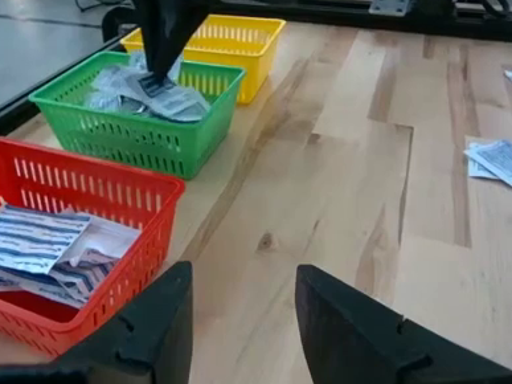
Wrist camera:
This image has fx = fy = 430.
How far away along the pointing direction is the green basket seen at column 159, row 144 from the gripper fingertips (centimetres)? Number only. 22.4
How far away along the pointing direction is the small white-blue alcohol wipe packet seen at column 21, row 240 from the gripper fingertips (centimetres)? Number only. 13.2
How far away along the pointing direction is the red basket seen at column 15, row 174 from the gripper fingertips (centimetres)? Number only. 19.4
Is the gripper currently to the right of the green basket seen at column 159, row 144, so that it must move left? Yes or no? Yes
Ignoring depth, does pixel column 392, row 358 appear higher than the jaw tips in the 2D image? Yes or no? No
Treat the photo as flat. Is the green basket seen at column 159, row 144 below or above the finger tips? Above
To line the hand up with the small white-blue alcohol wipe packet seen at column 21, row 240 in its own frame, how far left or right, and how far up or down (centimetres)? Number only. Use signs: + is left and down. [12.0, 4.9]
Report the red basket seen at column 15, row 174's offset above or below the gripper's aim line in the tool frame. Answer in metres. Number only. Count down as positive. 0.026
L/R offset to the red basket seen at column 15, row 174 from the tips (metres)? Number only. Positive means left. 0.147
